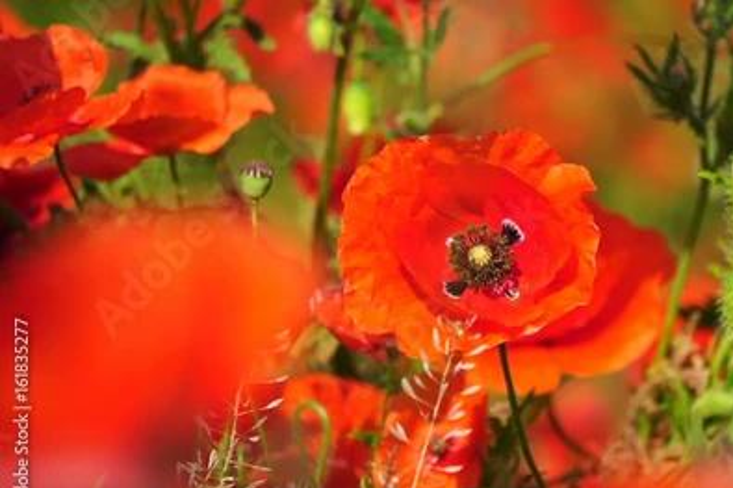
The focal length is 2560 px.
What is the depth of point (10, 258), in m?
0.771
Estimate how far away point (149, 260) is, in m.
0.739
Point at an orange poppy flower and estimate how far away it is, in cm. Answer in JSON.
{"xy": [466, 238], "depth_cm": 71.9}
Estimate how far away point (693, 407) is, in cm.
74.8
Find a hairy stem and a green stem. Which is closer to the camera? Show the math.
Hairy stem: at (522, 429), depth ≈ 69.8 cm
Green stem: at (694, 210), depth ≈ 80.5 cm
Depths: 69.8 < 80.5
Closer: hairy stem
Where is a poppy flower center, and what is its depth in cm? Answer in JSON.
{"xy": [485, 260], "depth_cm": 71.0}
